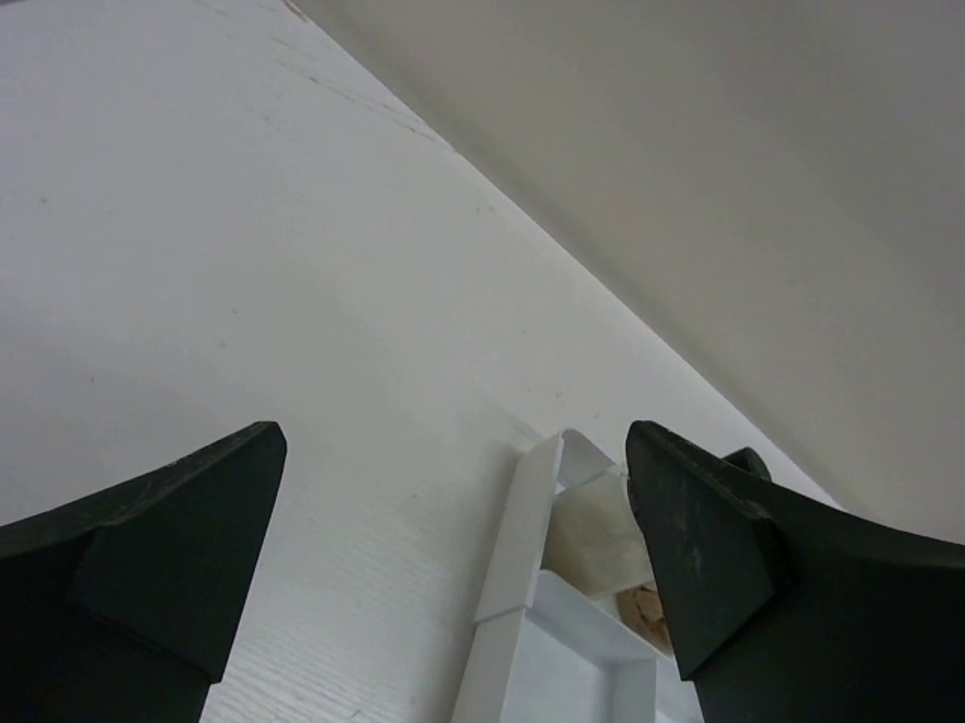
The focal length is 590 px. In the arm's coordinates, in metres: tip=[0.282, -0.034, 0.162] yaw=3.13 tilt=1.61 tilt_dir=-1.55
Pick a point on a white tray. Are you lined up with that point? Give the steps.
White tray: pixel (551, 658)
Where the gripper would land if lowered vertically: (224, 605)
Error right in the picture ≈ 0.180 m
Error up in the picture ≈ 0.011 m, after correcting for the viewing angle (in raw pixels, the point is below the landing spot)
Picture right, in the arm's axes = (cos(yaw), sin(yaw)) = (cos(3.13), sin(3.13)) = (-1.000, 0.012)
Picture up, in the arm's axes = (-sin(yaw), cos(yaw)) = (-0.012, -1.000)
Move = error right * picture right + error up * picture up = 0.180 * (-1.000, 0.012) + 0.011 * (-0.012, -1.000) = (-0.180, -0.009) m
New position = tip + move = (0.282, -0.034) + (-0.180, -0.009) = (0.102, -0.043) m
Distance to move = sqrt((-0.180)^2 + (-0.009)^2) = 0.180 m
Lined up (within 0.02 m)? 0.180 >= 0.02, so no
